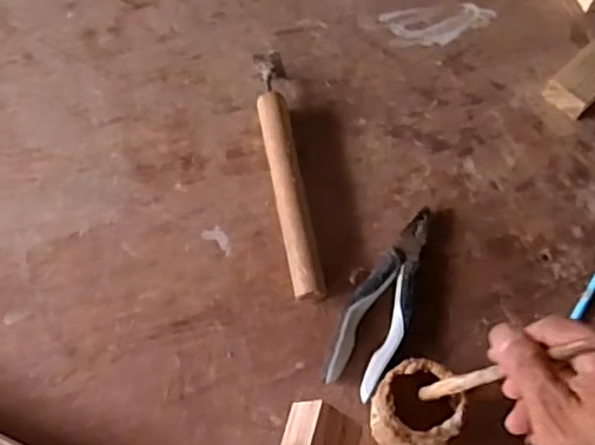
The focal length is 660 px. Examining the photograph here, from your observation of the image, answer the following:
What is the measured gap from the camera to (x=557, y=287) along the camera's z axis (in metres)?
0.647

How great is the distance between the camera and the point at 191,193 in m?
0.703

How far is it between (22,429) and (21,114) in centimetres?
35.3

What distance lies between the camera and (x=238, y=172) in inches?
27.97

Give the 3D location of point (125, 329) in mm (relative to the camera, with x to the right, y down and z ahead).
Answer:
(-168, 104, 637)

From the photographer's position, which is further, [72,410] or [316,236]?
[316,236]

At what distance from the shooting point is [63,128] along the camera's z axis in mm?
736

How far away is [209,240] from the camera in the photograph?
676 millimetres

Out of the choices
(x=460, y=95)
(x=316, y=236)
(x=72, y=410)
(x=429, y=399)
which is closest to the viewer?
(x=429, y=399)

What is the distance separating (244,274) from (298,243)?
0.066m

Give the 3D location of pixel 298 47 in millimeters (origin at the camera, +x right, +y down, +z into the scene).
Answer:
(1, -207, 781)

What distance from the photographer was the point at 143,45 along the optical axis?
2.562 ft

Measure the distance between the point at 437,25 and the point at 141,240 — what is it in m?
0.434

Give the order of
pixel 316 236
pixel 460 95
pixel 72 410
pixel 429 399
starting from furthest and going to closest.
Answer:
pixel 460 95 → pixel 316 236 → pixel 72 410 → pixel 429 399

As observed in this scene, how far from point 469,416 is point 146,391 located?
29.6cm

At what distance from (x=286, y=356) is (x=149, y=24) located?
43.9 centimetres

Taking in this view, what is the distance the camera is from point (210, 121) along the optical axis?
737 millimetres

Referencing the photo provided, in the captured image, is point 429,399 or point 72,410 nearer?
point 429,399

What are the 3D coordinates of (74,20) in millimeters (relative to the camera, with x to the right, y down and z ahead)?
(-272, -246, 799)

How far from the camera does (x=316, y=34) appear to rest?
79.2 cm

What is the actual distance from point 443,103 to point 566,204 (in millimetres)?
173

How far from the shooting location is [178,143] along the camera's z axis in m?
0.729

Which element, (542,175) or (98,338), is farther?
(542,175)
